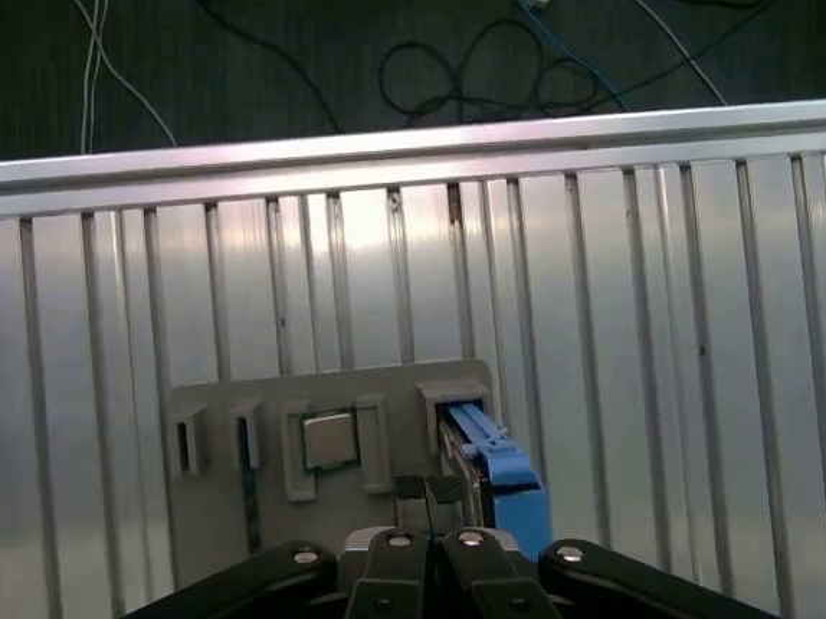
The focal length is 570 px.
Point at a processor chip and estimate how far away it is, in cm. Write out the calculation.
Pixel: (330, 439)
Endpoints: (327, 414), (332, 468)
Apparent size = √((332 - 327)² + (468 - 414)²) = 54 px
Physical size ≈ 3.4 cm
Distance from the camera = focal length · physical size / apparent size = 570 · 3.4 / 54 = 35.9 cm
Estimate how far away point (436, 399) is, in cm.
33.0
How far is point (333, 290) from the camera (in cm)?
37.6
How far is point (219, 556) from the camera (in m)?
0.357
